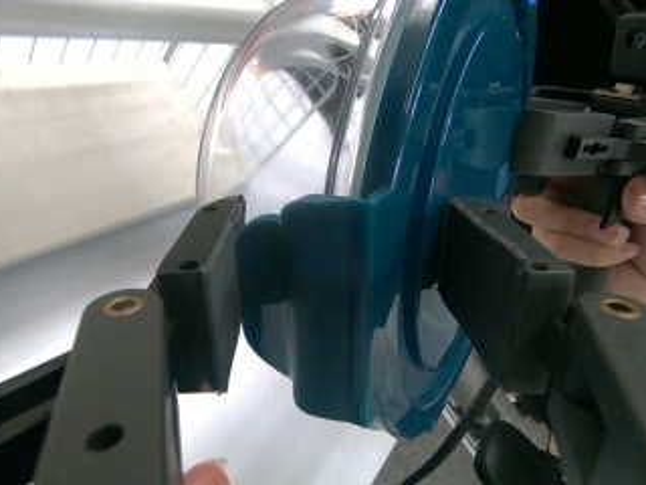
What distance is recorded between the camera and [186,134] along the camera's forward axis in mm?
421

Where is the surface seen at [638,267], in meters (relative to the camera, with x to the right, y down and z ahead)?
(0.175, 0.014, 0.243)

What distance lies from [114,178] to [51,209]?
0.187ft

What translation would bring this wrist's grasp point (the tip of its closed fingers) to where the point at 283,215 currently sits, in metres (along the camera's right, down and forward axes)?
(-0.012, -0.001, -0.011)

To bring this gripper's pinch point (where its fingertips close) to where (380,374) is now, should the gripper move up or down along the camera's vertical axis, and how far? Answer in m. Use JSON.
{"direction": "down", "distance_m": 0.037}

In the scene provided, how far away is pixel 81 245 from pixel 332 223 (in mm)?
287

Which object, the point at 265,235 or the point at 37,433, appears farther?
the point at 265,235

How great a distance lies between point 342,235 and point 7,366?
0.850 ft

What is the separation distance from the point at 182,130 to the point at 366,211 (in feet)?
1.229

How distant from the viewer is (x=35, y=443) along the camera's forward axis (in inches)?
2.54

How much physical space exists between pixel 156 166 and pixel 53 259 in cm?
11.9

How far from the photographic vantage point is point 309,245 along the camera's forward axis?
9.7cm

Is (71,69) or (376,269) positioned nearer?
(376,269)

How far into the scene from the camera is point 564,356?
0.075m

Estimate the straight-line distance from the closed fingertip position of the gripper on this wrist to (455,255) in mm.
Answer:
31

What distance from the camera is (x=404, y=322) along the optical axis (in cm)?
11.6

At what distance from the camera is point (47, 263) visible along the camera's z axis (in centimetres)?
29.6

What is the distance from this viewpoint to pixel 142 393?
56 millimetres

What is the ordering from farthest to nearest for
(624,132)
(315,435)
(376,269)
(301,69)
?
1. (315,435)
2. (624,132)
3. (301,69)
4. (376,269)

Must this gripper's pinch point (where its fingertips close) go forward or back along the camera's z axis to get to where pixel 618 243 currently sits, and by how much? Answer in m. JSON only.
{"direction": "forward", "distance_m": 0.114}

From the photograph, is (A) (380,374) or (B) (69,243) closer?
(A) (380,374)

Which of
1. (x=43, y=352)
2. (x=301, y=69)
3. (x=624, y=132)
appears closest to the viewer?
(x=301, y=69)

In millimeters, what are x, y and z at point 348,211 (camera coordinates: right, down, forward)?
(5, -7, 92)

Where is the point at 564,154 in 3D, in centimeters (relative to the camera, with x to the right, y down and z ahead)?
(9.2, -3.4, 16.8)

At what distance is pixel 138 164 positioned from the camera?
36.8 cm

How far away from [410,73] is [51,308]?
11.21 inches

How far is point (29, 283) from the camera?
0.283 metres
